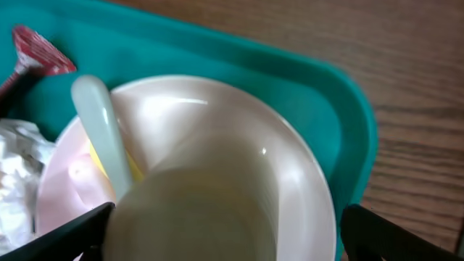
Question: Before approaching the round pale pink plate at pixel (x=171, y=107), how far must I move horizontally and vertically to be lined up? A rough figure will do. Reply in plain English.
Answer: To aim the arm at the round pale pink plate, jog it 4 cm left and 2 cm up.

Question: Distance the end effector must still advance to draw level with the round pale pink plate? A rough figure will do. Reply in plain English.
Answer: In the pointing direction, the distance still to close between the jaws and the round pale pink plate is 7 cm.

